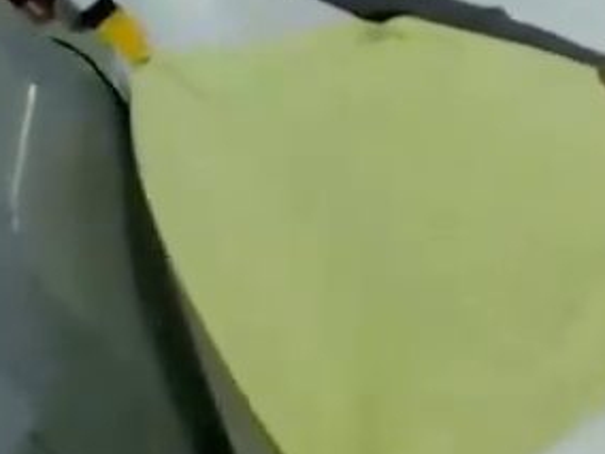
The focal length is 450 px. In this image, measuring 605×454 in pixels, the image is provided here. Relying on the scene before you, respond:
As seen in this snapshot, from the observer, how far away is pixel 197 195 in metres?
0.242

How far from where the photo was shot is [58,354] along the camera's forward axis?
20.2 centimetres

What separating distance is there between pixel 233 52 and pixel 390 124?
0.584 feet

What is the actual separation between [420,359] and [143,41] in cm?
32.2

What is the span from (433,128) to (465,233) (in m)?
0.089

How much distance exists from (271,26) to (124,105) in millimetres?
165

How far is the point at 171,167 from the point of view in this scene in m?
0.260

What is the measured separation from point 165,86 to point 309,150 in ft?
0.447

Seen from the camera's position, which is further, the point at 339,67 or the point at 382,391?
the point at 339,67

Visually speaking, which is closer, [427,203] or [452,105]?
[427,203]

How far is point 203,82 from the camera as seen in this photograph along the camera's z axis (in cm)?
33.6

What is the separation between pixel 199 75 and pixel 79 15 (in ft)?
0.373

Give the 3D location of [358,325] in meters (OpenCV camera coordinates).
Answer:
(0.023, 0.039, 0.179)

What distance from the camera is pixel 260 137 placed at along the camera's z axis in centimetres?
27.9

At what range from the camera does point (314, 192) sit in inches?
9.41

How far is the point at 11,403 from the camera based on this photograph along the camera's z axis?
18.3 centimetres

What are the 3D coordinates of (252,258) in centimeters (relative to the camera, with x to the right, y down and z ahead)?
(-2.3, 1.4, 20.7)

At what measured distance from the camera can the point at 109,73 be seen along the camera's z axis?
1.358ft

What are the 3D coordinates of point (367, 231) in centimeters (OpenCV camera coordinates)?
(3.1, 0.2, 21.8)

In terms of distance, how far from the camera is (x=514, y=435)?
144mm

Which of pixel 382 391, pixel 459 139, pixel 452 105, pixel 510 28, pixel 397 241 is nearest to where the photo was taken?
pixel 382 391

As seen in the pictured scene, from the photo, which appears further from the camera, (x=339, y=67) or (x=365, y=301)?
(x=339, y=67)

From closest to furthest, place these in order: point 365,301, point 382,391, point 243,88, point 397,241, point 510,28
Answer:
point 382,391 < point 365,301 < point 397,241 < point 243,88 < point 510,28
